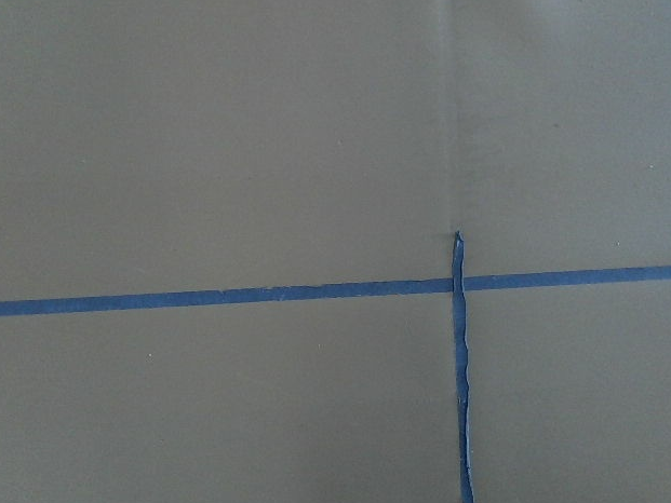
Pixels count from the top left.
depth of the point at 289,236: 352 millimeters
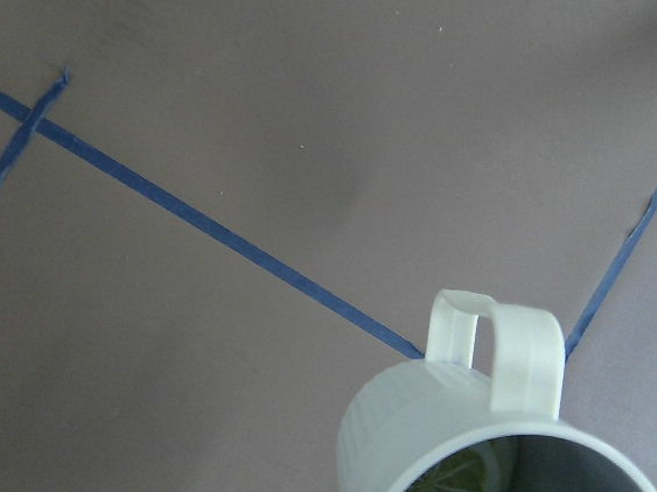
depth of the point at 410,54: 377 millimeters
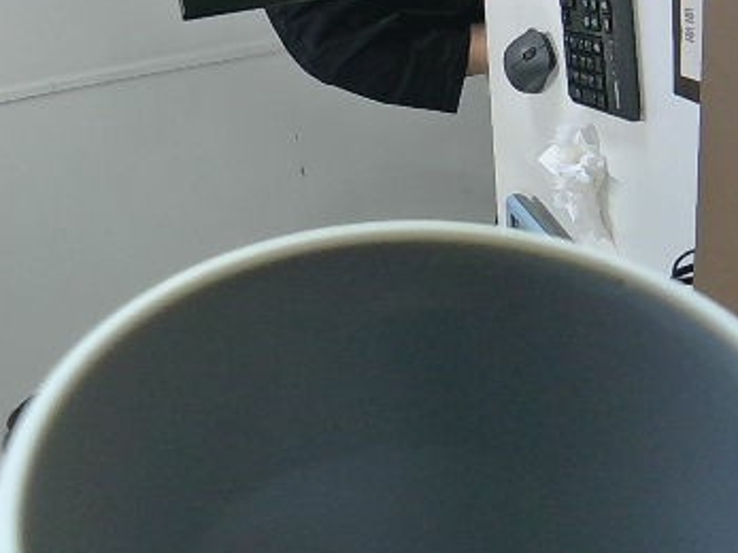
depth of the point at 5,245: 2580 millimeters
